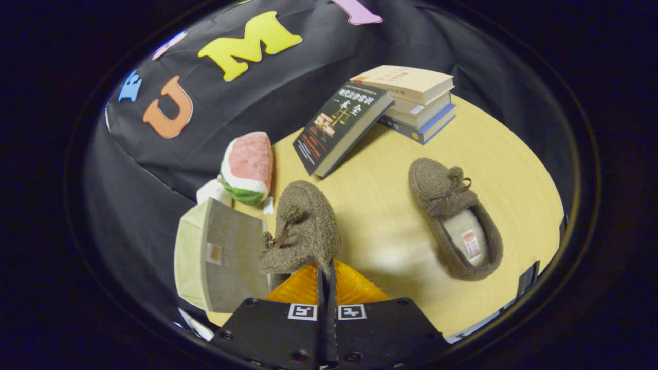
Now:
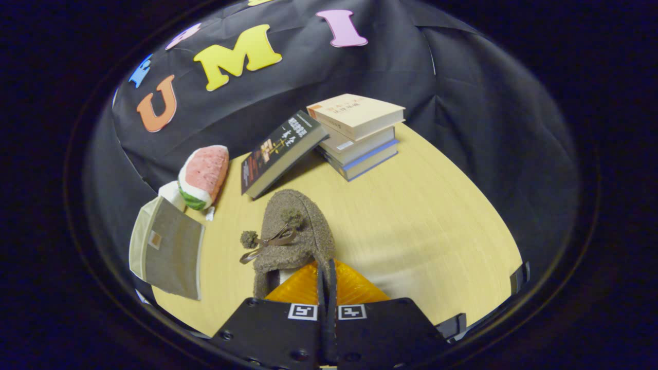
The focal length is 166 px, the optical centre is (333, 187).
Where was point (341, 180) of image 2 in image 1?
[415, 143]
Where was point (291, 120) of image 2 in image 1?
[342, 91]
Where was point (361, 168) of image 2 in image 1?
[432, 131]
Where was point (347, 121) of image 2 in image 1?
[410, 86]
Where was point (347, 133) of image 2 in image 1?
[414, 98]
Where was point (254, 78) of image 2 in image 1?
[277, 61]
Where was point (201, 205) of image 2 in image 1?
[258, 198]
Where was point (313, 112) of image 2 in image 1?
[363, 83]
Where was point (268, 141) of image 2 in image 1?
[322, 115]
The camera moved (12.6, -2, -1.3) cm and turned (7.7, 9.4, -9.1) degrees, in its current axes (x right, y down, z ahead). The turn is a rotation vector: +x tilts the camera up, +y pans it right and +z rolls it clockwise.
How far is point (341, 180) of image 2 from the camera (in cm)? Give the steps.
Same point in image 1: (415, 143)
Lens distortion: too large to triangulate
Estimated depth ≈ 39.9 cm
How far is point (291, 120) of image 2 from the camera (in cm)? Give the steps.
Same point in image 1: (342, 91)
Lens distortion: too large to triangulate
Estimated depth ≈ 43.8 cm
